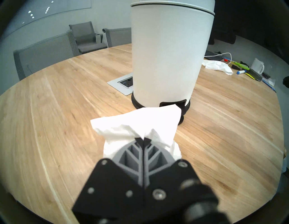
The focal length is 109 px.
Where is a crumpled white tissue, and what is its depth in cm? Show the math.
Position in the image: (137, 125)
Edge pixels: (97, 133), (175, 132)
Size in the image = sqrt((175 - 97)^2 + (133 - 132)^2) = 78 px
Physical size: about 8.9 cm
Distance = focal length * physical size / size in the image = 109 * 8.9 / 78 = 12.4 cm
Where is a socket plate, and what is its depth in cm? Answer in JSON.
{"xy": [123, 84], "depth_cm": 40.3}
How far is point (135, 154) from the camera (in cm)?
9.4
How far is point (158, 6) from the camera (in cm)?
13.9
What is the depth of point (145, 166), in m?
0.075
